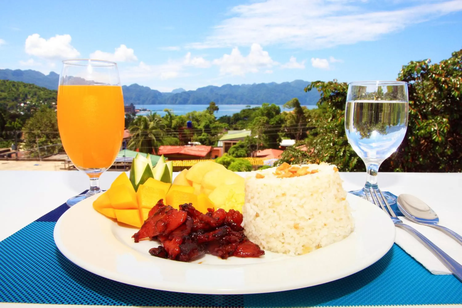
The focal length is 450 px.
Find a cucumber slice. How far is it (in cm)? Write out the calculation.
Location: (140, 171)
Endpoints: (136, 189), (142, 155)
Apparent size = sqrt((142 - 136)^2 + (189 - 155)^2) = 35 px
Actual size ≈ 4.2 cm
Depth = focal length * actual size / apparent size = 450 * 4.2 / 35 = 54.0 cm
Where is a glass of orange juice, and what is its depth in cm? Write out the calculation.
Location: (90, 117)
Endpoints: (88, 59), (92, 195)
Apparent size = sqrt((92 - 88)^2 + (195 - 59)^2) = 136 px
Actual size ≈ 16.2 cm
Depth = focal length * actual size / apparent size = 450 * 16.2 / 136 = 53.6 cm
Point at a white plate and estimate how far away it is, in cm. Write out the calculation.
Location: (211, 269)
Endpoints: (61, 251), (379, 258)
Apparent size = sqrt((379 - 61)^2 + (258 - 251)^2) = 318 px
Actual size ≈ 24.7 cm
Depth = focal length * actual size / apparent size = 450 * 24.7 / 318 = 35.0 cm
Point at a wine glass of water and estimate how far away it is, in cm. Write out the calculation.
Location: (375, 125)
Endpoints: (370, 195), (379, 81)
Apparent size = sqrt((379 - 370)^2 + (195 - 81)^2) = 114 px
Actual size ≈ 13.5 cm
Depth = focal length * actual size / apparent size = 450 * 13.5 / 114 = 53.3 cm
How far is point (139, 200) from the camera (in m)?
0.465
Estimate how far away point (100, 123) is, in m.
0.537
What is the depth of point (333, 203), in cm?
43.8
